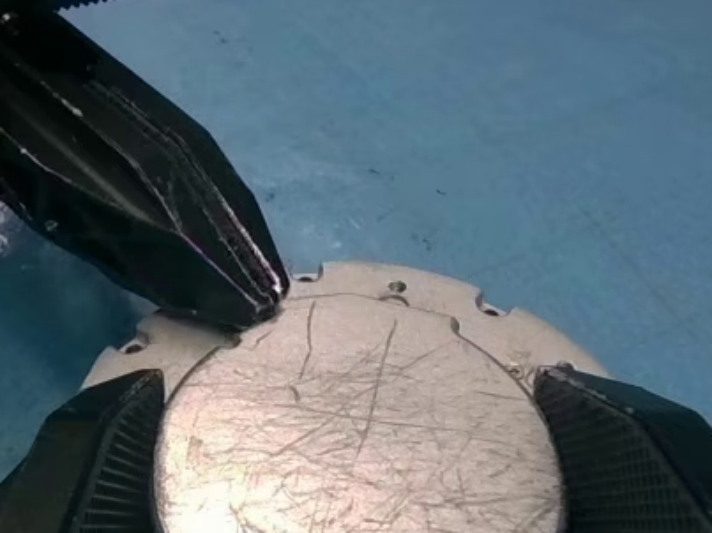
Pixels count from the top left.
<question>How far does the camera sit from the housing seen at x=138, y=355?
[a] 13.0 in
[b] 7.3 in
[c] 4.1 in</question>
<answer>c</answer>
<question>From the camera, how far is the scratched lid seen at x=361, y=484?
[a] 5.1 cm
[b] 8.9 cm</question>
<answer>b</answer>
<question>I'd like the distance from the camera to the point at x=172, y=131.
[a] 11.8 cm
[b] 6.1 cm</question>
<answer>a</answer>
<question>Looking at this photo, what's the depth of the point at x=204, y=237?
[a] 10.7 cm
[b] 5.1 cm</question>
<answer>a</answer>
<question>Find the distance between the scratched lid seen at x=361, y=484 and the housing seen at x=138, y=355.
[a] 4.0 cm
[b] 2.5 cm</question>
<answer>a</answer>
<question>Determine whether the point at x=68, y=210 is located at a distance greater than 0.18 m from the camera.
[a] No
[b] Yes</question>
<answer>a</answer>
